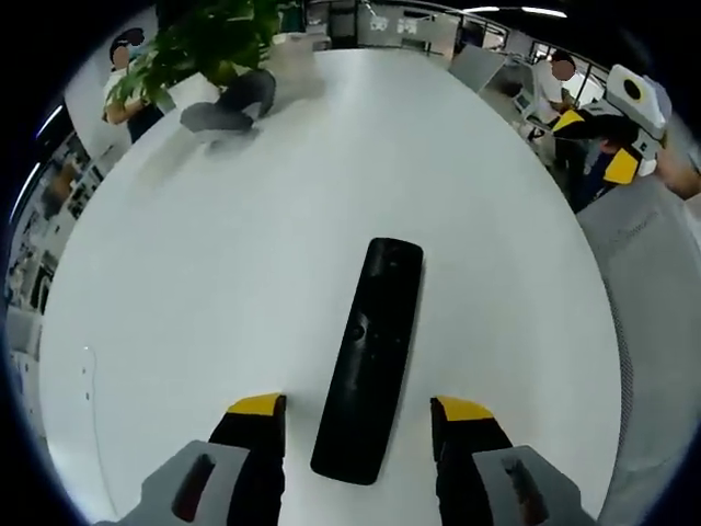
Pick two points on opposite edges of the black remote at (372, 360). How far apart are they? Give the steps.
Actual size ≈ 3.8 cm
Edges: (339, 352), (405, 369)
Apparent size = √((405 − 339)² + (369 − 352)²) = 68 px
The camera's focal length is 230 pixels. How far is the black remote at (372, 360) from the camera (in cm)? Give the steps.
Depth = focal length × actual size / apparent size = 230 × 3.8 / 68 = 12.9 cm
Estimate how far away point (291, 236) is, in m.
0.18
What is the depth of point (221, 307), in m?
0.15
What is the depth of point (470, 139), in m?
0.25
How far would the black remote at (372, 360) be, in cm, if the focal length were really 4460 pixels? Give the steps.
Depth = focal length × actual size / apparent size = 4460 × 3.8 / 68 = 249.2 cm
